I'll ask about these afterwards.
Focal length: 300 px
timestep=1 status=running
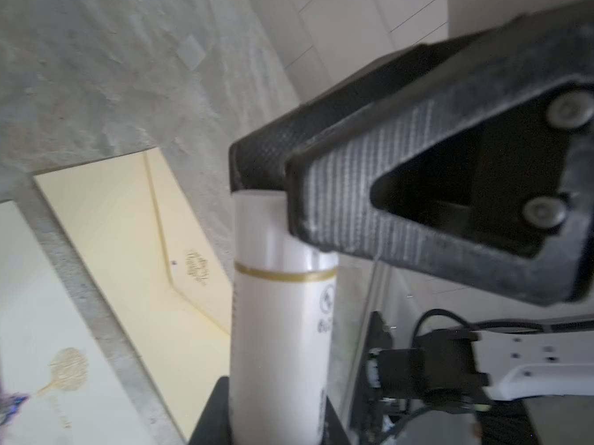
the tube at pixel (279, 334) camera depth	2.5 inches
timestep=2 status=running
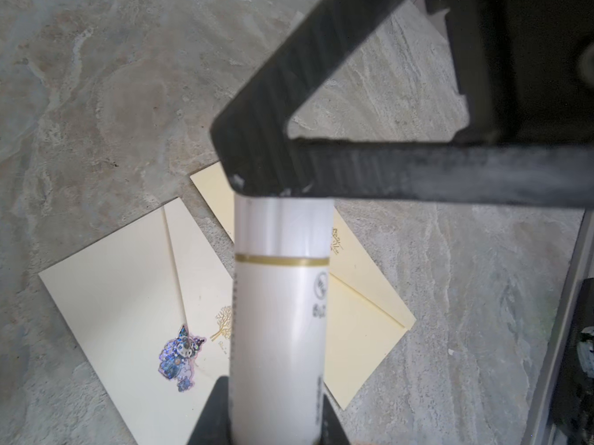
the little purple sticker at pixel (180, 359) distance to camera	8.1 inches
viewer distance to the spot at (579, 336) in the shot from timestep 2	15.0 inches
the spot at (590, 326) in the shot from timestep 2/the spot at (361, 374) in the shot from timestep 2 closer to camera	the spot at (361, 374) in the shot from timestep 2
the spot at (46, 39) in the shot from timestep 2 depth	9.3 inches
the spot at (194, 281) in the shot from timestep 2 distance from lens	8.9 inches
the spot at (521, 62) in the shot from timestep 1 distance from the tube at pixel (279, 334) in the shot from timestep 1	2.7 inches
